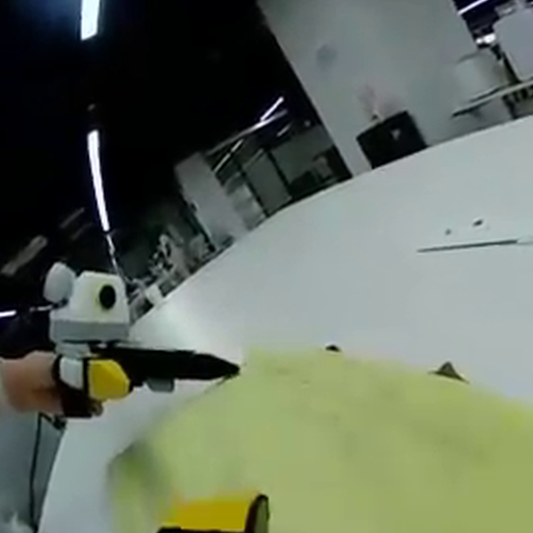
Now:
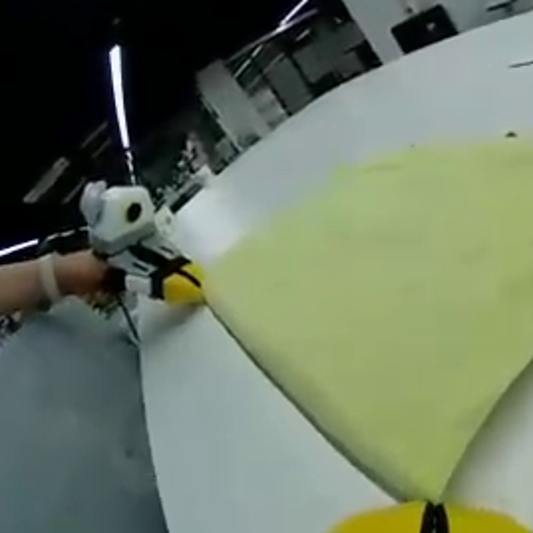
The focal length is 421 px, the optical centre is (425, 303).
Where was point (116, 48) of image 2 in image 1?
[94, 133]
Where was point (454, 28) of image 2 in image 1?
[420, 139]
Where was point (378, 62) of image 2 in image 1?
[346, 173]
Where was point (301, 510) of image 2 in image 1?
out of view
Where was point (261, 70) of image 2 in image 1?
[240, 166]
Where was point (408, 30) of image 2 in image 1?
[373, 139]
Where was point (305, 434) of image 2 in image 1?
out of view
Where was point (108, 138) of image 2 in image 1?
[87, 221]
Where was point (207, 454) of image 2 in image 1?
out of view
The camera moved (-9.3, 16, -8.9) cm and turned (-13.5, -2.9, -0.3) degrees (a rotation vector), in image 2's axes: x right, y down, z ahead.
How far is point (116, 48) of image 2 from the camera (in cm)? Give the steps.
Match in image 1: (94, 133)
Lens distortion: too large to triangulate
Estimated depth ≈ 286.6 cm
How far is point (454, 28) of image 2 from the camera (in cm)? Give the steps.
Match in image 1: (420, 139)
Lens distortion: too large to triangulate
Estimated depth ≈ 229.8 cm
